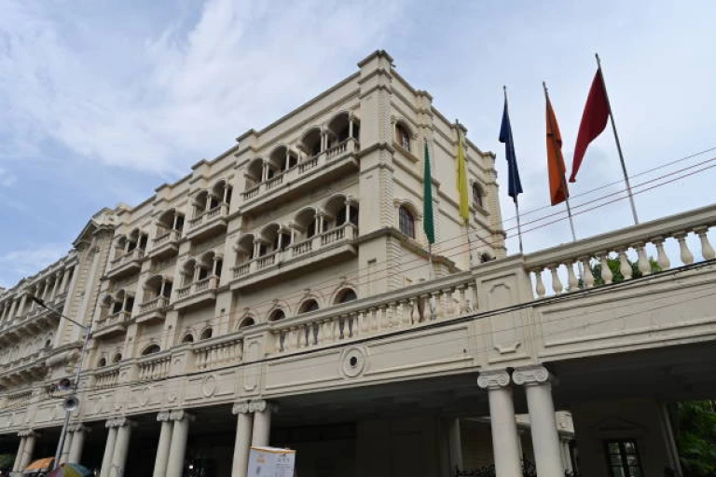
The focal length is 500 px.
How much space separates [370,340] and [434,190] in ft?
39.5

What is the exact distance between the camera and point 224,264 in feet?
78.4

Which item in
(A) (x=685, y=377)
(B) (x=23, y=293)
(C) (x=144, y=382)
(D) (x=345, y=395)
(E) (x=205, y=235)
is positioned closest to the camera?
(A) (x=685, y=377)

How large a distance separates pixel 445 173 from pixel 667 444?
14.8 meters

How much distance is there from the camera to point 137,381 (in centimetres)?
1677

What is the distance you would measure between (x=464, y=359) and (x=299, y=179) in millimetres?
14102

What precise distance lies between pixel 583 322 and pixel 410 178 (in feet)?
45.0

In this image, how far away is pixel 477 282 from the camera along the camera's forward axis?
9.48 meters

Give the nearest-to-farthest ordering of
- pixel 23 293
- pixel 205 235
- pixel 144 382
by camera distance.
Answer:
pixel 144 382, pixel 205 235, pixel 23 293

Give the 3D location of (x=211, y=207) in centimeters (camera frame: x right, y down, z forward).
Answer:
(-811, -173, 2770)

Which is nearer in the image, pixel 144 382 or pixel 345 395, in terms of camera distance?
pixel 345 395

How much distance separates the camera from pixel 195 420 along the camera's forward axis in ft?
54.6

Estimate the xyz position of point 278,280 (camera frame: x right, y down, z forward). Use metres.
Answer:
(-3.35, 1.78, 21.09)

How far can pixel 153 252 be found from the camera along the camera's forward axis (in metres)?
29.0

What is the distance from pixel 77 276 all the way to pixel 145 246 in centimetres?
702

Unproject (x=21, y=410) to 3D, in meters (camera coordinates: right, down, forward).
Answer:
(-16.05, 8.22, 23.95)

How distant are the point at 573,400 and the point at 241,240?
54.1ft

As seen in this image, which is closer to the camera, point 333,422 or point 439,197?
point 333,422

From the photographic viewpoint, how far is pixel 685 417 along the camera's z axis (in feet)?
66.1

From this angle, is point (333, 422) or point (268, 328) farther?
point (333, 422)

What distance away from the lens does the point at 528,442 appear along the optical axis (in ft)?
71.6

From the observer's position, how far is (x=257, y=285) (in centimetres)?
2173

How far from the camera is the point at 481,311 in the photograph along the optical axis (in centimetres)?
916
